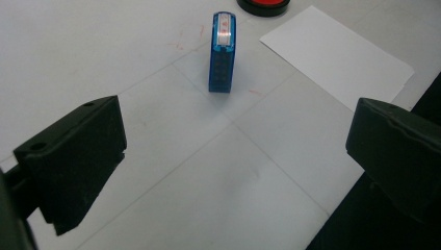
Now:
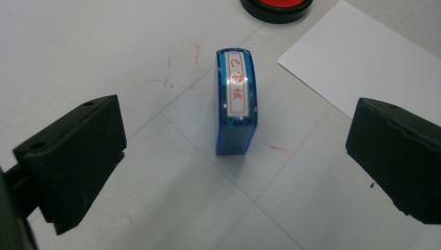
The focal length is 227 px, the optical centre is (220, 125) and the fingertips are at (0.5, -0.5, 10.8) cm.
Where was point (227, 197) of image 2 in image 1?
[213, 117]
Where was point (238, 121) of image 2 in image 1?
[223, 48]
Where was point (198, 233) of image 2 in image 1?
[190, 137]
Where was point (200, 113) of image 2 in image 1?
[200, 66]
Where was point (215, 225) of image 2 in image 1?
[203, 134]
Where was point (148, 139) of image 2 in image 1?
[161, 78]
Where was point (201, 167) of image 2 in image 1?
[197, 98]
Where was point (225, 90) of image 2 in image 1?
[216, 36]
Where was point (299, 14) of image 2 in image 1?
[278, 10]
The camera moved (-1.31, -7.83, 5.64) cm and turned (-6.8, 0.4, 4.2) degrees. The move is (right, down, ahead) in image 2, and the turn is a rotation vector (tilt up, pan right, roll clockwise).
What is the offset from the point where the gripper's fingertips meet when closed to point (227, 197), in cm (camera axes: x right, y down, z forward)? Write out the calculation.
Same point in image 1: (213, 117)
Lens distortion: small
Corrected for the turn = (213, 117) rotated by (6.8, -0.4, -4.2) degrees = (210, 90)
Disparity in y = 90 - 197 = -107 px
Pixels from centre = 90 - 125 = -35 px
Depth = (focal length * move down - pixels from centre * move ahead) / disparity = (227 * (-7.83) - (-35) * 5.64) / (-107) = (-1777.41 - (-197.4)) / (-107) = -1580.01 / (-107) = 14.8 cm
Right of the camera = (x - centre x) * depth / focal length = (227 - 220) * 14.8 / 227 = 0.5 cm
Down from the camera = (y - centre y) * depth / focal length = (197 - 125) * 14.8 / 227 = 4.7 cm
From the fingertips = (right, down, depth) - fingertips = (0.5, 4.7, 14.8) - (0.5, -0.5, 10.8) = (0.0, 5.2, 4.0) cm
If I closed now, would that point be between the fingertips? no
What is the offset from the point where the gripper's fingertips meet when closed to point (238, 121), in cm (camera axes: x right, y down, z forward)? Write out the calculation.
Same point in image 1: (223, 48)
Lens distortion: small
Corrected for the turn = (223, 48) rotated by (6.8, -0.4, -4.2) degrees = (215, 17)
Disparity in y = 17 - 121 = -104 px
Pixels from centre = 17 - 125 = -108 px
Depth = (focal length * move down - pixels from centre * move ahead) / disparity = (227 * (-7.83) - (-108) * 5.64) / (-104) = (-1777.41 - (-609.12)) / (-104) = -1168.29 / (-104) = 11.2 cm
Right of the camera = (x - centre x) * depth / focal length = (238 - 220) * 11.2 / 227 = 0.9 cm
Down from the camera = (y - centre y) * depth / focal length = (121 - 125) * 11.2 / 227 = -0.2 cm
From the fingertips = (right, down, depth) - fingertips = (0.9, -0.2, 11.2) - (0.5, -0.5, 10.8) = (0.4, 0.3, 0.4) cm
If I closed now, would that point be between the fingertips? yes
